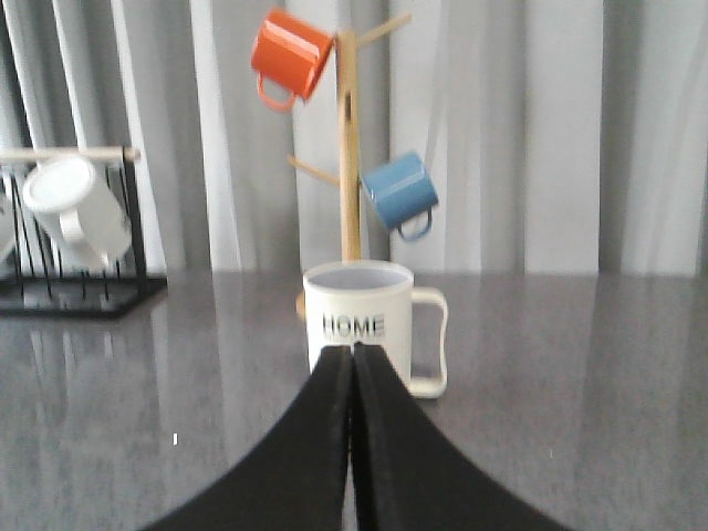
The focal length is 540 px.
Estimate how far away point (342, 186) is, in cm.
59.3
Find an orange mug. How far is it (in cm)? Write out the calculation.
Location: (291, 50)
Edges: (254, 47), (318, 79)
Size in the image = √((318 − 254)² + (79 − 47)²) = 72 px
True size ≈ 7.2 cm
Depth = focal length × true size ÷ size in the image = 540 × 7.2 ÷ 72 = 54.0 cm
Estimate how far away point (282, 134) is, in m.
0.764
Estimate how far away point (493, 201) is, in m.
0.725
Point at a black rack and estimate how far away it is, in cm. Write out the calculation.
Location: (90, 299)
Edges: (83, 149), (83, 316)
Size in the image = 316 − 149 = 167 px
True size ≈ 18.8 cm
Depth = focal length × true size ÷ size in the image = 540 × 18.8 ÷ 167 = 60.8 cm
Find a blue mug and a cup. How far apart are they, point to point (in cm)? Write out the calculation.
Blue mug: pixel (399, 188), depth ≈ 57.0 cm
Cup: pixel (70, 199), depth ≈ 55.5 cm
Gap in the image plane ≈ 33.7 cm
Depth gap = 57.0 − 55.5 = 1.5 cm
Straight-line distance = √(gap in the image plane² + depth gap²) = √(33.7² + 1.5²) = 33.7 cm
